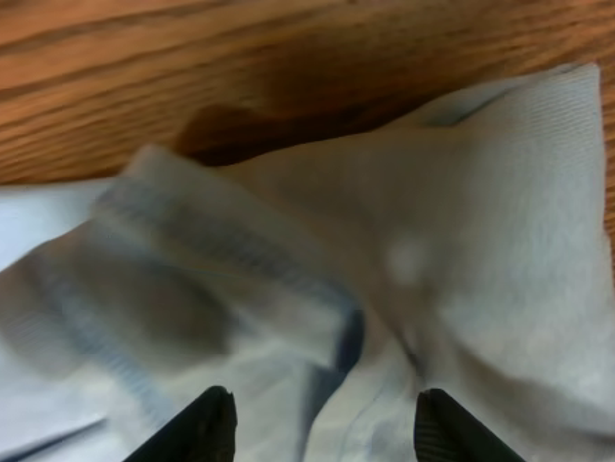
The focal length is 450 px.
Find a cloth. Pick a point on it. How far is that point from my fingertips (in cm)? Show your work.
Where the fingertips would meet: pixel (322, 412), depth ≈ 9.5 cm
Cloth: pixel (344, 274), depth ≈ 10.1 cm
Forward = object depth - fingertip depth = 10.1 - 9.5 = 0.6 cm
Right of the fingertips ≈ 0.5 cm
Down from the fingertips ≈ -2.9 cm
Distance = √(forward² + right² + down²) = √(0.6² + 0.5² + (-2.9)²) = 3.0 cm
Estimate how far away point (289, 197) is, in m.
0.099
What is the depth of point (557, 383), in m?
0.118
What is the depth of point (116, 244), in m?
0.090
